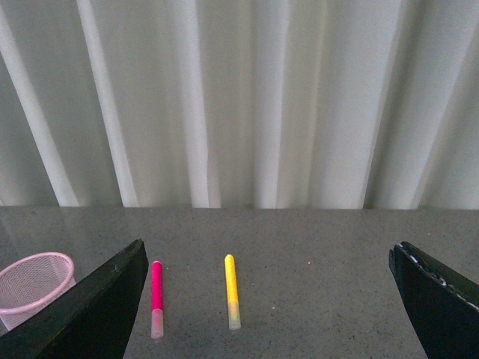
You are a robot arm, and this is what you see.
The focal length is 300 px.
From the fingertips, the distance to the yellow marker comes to 374 millimeters.
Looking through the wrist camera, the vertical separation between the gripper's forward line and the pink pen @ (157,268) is 296 millimeters down.
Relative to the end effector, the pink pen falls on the left.
